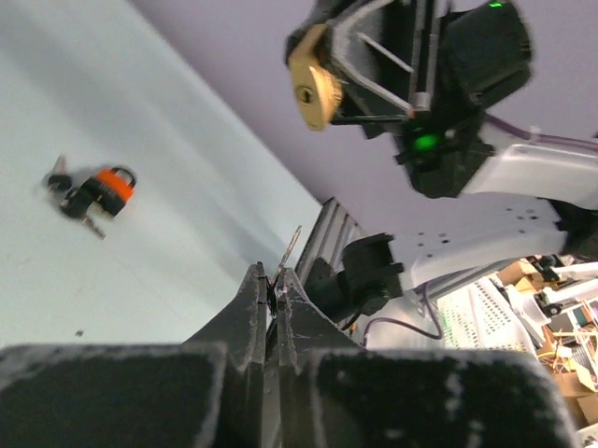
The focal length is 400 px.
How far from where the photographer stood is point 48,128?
1.414 ft

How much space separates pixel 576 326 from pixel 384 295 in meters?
4.549

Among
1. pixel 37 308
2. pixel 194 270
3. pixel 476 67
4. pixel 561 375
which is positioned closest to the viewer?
pixel 476 67

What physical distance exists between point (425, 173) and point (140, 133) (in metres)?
0.381

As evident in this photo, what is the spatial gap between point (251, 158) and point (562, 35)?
526mm

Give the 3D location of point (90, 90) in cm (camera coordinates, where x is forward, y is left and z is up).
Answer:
(51.3, 27.5, 17.6)

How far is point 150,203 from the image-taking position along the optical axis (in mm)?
483

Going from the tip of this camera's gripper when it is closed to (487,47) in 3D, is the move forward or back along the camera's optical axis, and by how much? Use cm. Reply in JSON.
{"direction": "forward", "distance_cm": 14.7}

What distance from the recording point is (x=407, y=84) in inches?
8.77

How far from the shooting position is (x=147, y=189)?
1.610 feet

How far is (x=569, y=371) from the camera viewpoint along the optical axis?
11.006 ft

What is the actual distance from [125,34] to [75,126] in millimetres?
270

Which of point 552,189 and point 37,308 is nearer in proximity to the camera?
point 37,308

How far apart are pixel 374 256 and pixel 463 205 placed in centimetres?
36.7

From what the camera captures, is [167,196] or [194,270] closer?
[194,270]

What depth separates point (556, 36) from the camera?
635mm

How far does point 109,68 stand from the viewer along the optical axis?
0.564 meters

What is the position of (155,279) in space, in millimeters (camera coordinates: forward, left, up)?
(429, 156, -60)

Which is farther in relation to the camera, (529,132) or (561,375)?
(561,375)

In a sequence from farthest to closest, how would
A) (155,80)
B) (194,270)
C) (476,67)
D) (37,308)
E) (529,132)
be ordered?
(155,80)
(194,270)
(529,132)
(37,308)
(476,67)

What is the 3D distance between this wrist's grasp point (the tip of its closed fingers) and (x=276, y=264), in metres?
0.456

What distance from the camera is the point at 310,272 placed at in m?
0.640

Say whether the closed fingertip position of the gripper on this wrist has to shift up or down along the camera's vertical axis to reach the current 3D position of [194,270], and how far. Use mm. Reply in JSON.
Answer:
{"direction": "down", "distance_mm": 36}

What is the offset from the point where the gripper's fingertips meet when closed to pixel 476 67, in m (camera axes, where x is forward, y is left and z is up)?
(0.150, -0.139, 0.134)

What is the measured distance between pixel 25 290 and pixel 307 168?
0.598m

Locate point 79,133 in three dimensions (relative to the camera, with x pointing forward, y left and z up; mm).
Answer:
(460, 259, 107)

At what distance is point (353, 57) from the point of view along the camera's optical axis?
0.617ft
